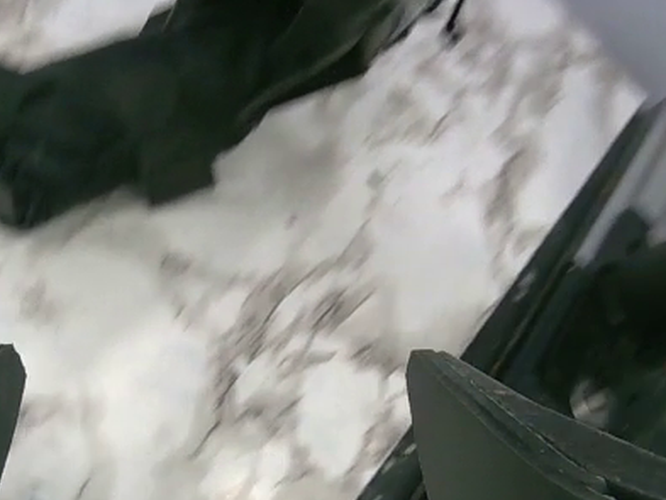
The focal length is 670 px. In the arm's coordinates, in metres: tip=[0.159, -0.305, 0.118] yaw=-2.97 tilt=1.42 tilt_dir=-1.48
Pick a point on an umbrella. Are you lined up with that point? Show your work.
Umbrella: pixel (124, 109)
Where the gripper would land if lowered straight down: (93, 474)
Offset right in the image ≈ -0.018 m (as if seen from straight overhead; perspective puts the point's pixel right of the landing spot)
Offset up in the image ≈ 0.114 m
Image right, in the arm's axes = (cos(yaw), sin(yaw)) = (cos(-2.97), sin(-2.97)) = (-0.985, -0.171)
Image up, in the arm's axes = (-sin(yaw), cos(yaw)) = (0.171, -0.985)
Move = offset right × image right + offset up × image up = -0.018 × (-0.985, -0.171) + 0.114 × (0.171, -0.985) = (0.037, -0.109) m
Target = tip + move = (0.159, -0.305) + (0.037, -0.109) = (0.196, -0.414) m
Distance to move = √(0.037² + (-0.109)²) = 0.115 m
Lined up (within 0.02 m)? 0.115 ≥ 0.02, so no
